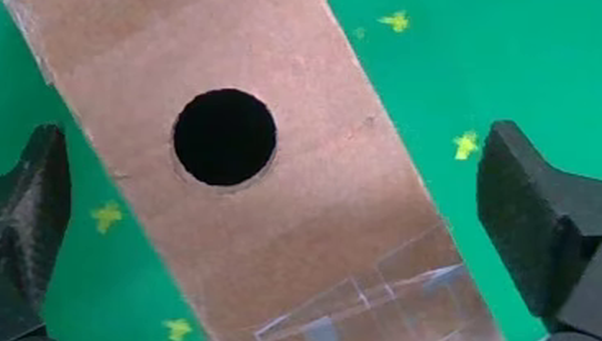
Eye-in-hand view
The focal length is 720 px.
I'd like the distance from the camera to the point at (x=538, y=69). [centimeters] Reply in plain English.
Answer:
The point at (x=538, y=69) appears at a camera distance of 40.3 centimeters.
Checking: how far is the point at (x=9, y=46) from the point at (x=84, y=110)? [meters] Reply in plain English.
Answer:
distance from the point at (x=9, y=46) to the point at (x=84, y=110) is roughly 0.211 meters
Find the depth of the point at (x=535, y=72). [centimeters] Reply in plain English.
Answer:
Looking through the camera, the point at (x=535, y=72) is about 40.3 centimeters away.
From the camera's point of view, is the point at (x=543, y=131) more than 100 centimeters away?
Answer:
No
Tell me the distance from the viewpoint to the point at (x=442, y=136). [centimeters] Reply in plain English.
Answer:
Looking through the camera, the point at (x=442, y=136) is about 39.3 centimeters away.
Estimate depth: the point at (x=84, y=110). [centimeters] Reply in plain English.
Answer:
The depth of the point at (x=84, y=110) is 13.3 centimeters.
